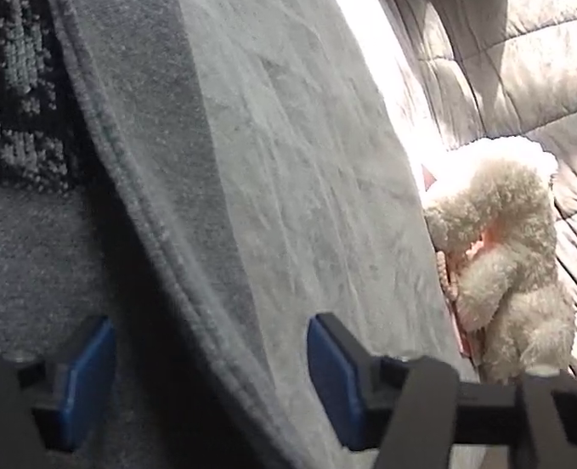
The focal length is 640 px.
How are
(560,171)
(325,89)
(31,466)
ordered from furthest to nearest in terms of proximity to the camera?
(560,171) → (325,89) → (31,466)

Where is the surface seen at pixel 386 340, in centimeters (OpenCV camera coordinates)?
(6.7, 7.2, 42.4)

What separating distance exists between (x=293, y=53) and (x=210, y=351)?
28.9 cm

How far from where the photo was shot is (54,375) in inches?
3.91

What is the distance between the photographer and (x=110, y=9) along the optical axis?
0.197 m

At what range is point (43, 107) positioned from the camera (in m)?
0.161

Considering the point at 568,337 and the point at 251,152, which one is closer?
the point at 251,152

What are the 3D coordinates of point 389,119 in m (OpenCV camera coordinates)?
(0.108, -0.120, 0.660)

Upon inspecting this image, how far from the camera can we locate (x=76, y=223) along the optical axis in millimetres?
162

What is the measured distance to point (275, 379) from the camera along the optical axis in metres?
0.247

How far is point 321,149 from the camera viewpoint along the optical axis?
0.405m

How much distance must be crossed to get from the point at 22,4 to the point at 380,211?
1.262 ft

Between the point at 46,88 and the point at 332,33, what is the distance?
42.5cm

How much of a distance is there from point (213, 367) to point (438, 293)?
49.4cm

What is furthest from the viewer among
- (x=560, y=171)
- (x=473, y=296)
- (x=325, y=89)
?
(x=560, y=171)

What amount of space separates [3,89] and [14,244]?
4.2cm

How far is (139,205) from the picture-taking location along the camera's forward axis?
0.177m

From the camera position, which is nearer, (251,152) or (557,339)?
(251,152)

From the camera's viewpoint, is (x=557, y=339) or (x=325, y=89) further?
(x=557, y=339)

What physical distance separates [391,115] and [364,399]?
0.603 m

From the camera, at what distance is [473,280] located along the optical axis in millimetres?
697

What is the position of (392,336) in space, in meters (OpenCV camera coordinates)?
(0.073, 0.071, 0.439)

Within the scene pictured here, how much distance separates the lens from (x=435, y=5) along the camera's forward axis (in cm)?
95.0
